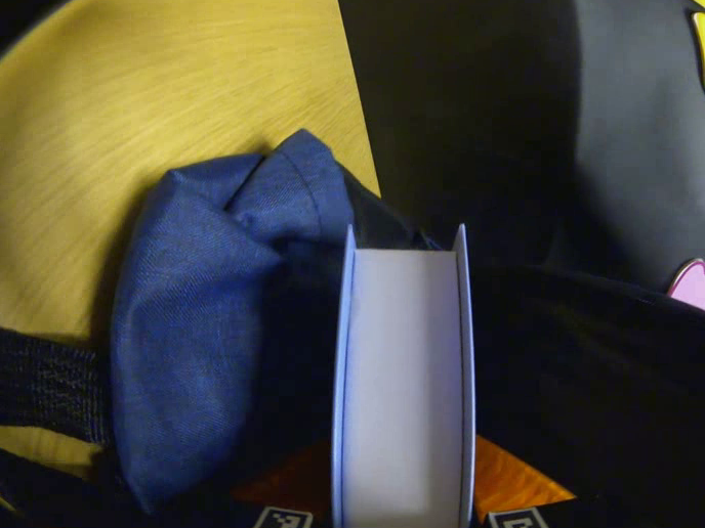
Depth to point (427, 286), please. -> Approximately 110 millimeters.
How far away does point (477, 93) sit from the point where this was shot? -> 216 millimeters from the camera.
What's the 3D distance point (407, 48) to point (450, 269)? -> I'd say 223 millimeters.
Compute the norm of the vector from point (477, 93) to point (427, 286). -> About 210 millimeters, straight-line.
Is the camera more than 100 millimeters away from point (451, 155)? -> Yes.
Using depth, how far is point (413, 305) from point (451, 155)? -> Around 217 millimeters.
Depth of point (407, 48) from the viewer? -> Estimated at 206 millimeters.
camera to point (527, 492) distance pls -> The depth is 63 millimeters.
